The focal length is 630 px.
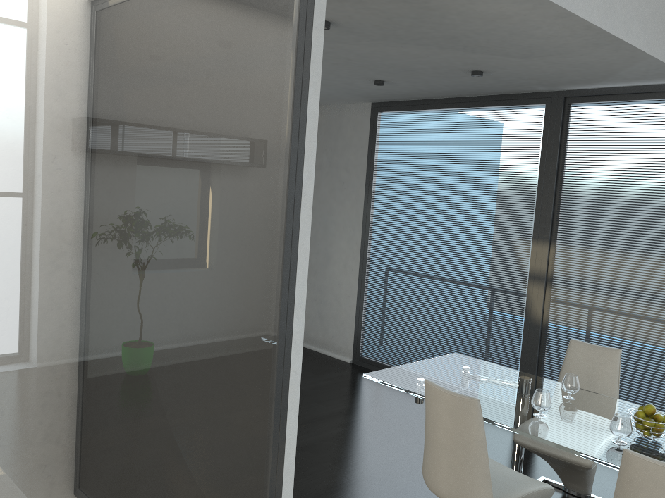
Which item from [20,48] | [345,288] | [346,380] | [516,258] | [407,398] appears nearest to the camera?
[20,48]

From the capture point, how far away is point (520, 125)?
5.14 metres

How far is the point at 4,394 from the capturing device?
4.92ft

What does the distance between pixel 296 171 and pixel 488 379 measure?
2.28 metres

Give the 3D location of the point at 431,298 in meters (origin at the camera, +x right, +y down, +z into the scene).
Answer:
(0.93, 0.46, 5.82)

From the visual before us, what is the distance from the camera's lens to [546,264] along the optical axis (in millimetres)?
4985

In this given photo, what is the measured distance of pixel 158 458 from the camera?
5.94 feet

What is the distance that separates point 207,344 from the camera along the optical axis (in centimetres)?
188

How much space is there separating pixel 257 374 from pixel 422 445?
2.87 m

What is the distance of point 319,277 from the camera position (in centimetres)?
692

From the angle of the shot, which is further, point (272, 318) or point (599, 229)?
point (599, 229)

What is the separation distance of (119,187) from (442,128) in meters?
4.45

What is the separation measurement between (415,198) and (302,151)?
13.2 feet

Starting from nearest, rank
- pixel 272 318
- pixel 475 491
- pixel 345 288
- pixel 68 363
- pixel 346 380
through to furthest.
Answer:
pixel 68 363
pixel 272 318
pixel 475 491
pixel 346 380
pixel 345 288

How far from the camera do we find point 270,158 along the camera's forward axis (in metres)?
1.96

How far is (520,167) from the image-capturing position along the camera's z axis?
203 inches

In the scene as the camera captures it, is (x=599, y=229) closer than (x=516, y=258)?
Yes

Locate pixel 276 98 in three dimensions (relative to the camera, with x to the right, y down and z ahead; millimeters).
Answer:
(-176, -470, 1944)

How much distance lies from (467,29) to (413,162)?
268 cm

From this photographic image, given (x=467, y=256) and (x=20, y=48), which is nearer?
(x=20, y=48)

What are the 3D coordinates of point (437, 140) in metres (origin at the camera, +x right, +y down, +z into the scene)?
(0.97, -1.00, 5.75)

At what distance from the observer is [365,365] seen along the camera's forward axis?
6436mm

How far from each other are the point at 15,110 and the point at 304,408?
4.07 m
